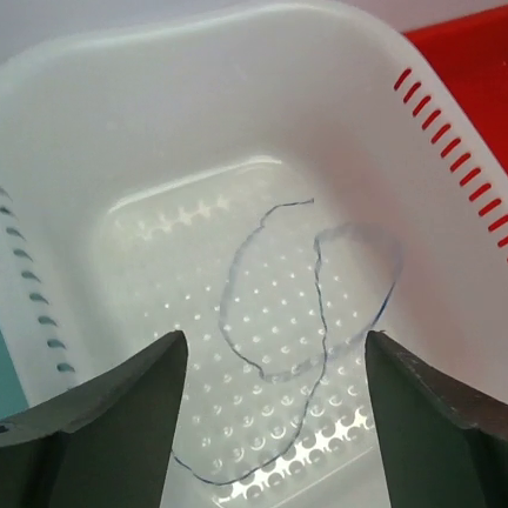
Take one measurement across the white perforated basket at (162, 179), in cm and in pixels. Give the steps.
Actual size ≈ 35.4 cm
Edge pixels: (105, 33), (379, 461)
Size in pixels = sqrt((379 - 105)^2 + (461 - 33)^2) = 508 px
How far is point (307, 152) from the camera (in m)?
0.409
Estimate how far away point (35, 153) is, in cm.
26.9
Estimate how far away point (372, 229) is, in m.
0.395
